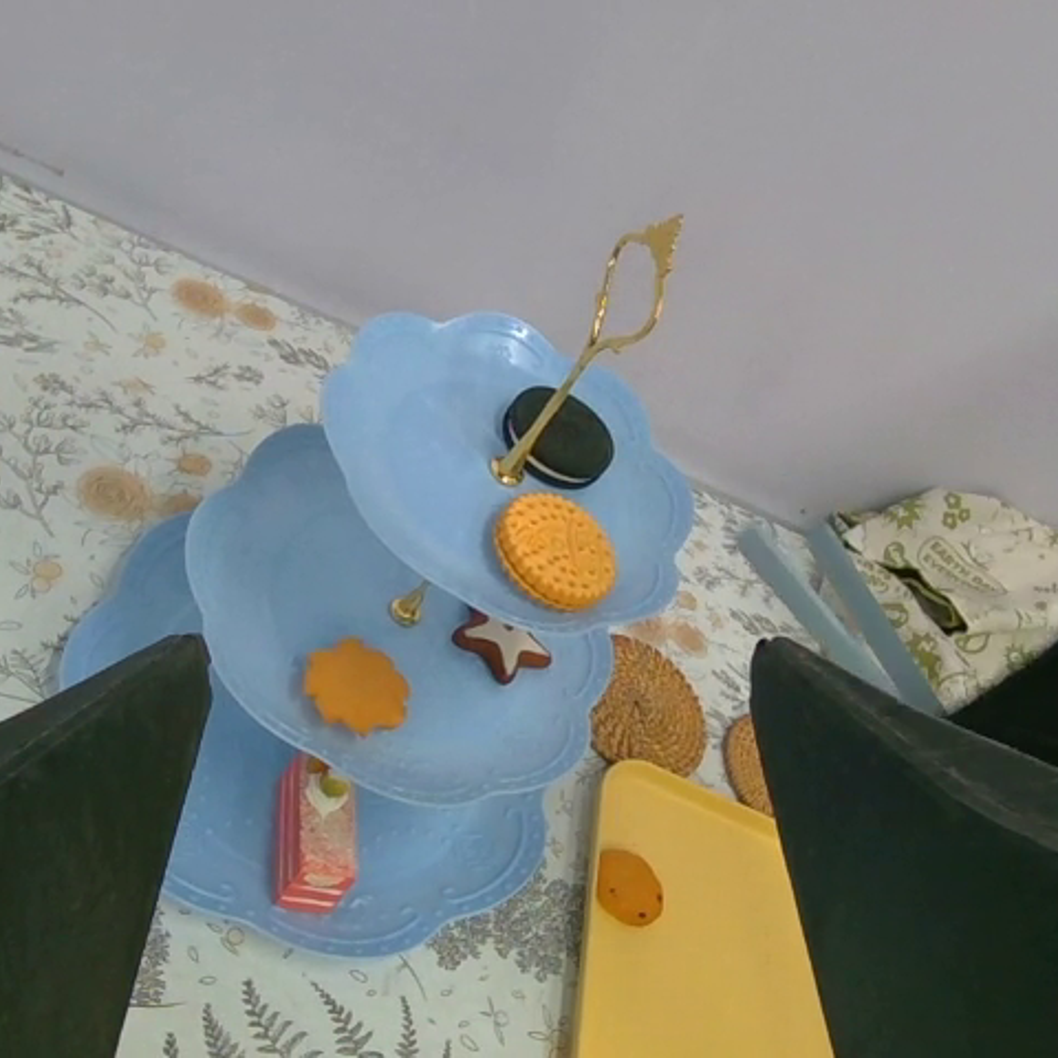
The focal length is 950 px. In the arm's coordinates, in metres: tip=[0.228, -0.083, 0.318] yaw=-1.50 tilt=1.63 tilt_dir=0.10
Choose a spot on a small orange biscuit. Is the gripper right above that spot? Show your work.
Small orange biscuit: pixel (552, 541)
Spot straight below the gripper: below the picture
Error right in the picture ≈ 0.076 m
Error up in the picture ≈ 0.147 m
Picture right, in the arm's axes = (cos(yaw), sin(yaw)) = (cos(-1.50), sin(-1.50)) = (0.071, -0.997)
Picture up, in the arm's axes = (-sin(yaw), cos(yaw)) = (0.997, 0.071)
Move = error right * picture right + error up * picture up = 0.076 * (0.071, -0.997) + 0.147 * (0.997, 0.071) = (0.152, -0.065) m
Target = tip + move = (0.228, -0.083) + (0.152, -0.065) = (0.380, -0.148) m
Distance to move = sqrt(0.152^2 + (-0.065)^2) = 0.165 m
Lined up (within 0.02 m)? 0.165 >= 0.02, so no
